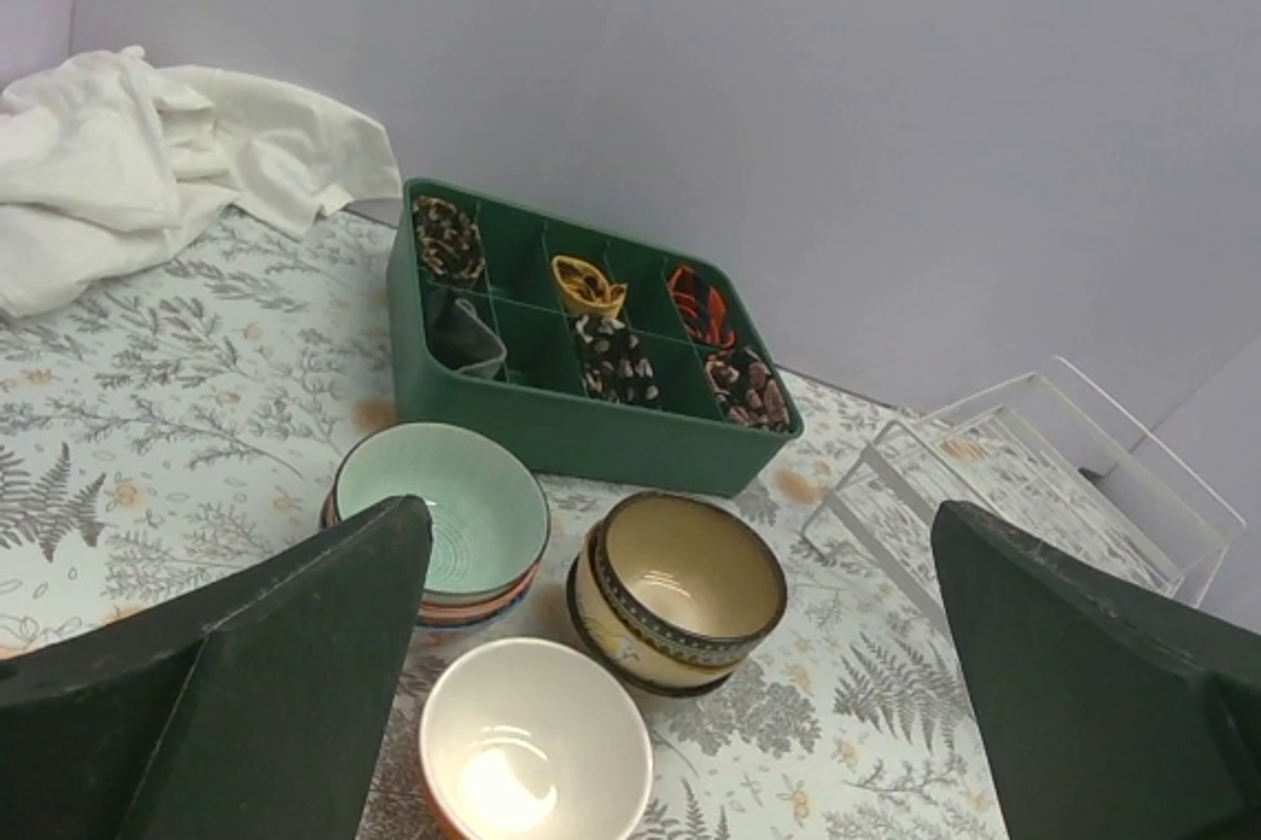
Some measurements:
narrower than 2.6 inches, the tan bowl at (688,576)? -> No
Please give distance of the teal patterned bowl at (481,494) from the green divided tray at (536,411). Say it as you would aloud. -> Four inches
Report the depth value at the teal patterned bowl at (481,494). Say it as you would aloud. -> Twenty inches
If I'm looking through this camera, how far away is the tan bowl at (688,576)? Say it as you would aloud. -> Twenty-one inches
